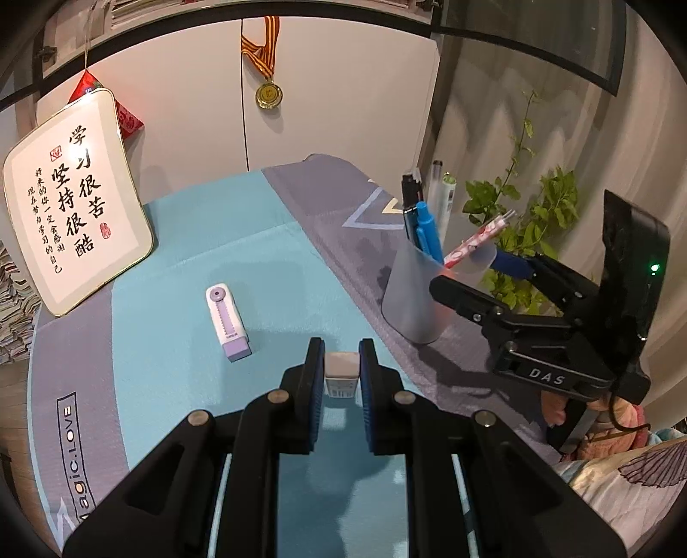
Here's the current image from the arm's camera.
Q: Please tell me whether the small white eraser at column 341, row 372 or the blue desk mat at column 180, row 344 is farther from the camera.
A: the blue desk mat
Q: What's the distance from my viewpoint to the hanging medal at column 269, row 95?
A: 447 mm
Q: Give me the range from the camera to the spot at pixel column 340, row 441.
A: 164 mm
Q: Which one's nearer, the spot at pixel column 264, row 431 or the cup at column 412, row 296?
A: the spot at pixel column 264, row 431
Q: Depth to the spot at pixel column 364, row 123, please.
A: 612 mm
